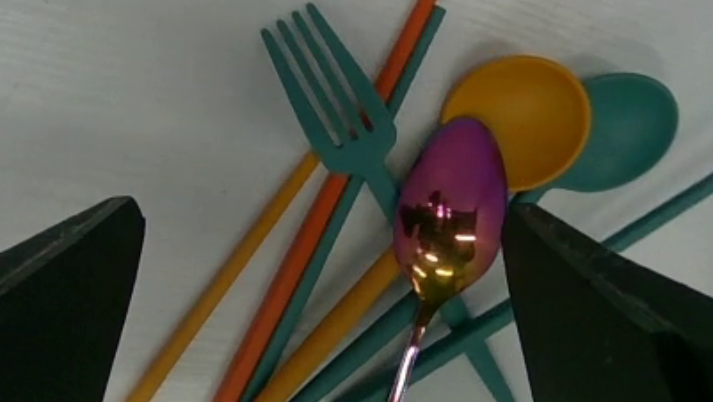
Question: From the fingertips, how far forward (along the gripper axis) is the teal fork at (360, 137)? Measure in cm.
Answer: 4.2 centimeters

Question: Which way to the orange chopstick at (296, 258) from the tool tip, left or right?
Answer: left

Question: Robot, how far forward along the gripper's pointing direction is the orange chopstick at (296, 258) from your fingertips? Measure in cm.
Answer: 2.3 centimeters

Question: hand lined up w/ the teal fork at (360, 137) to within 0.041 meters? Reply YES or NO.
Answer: YES

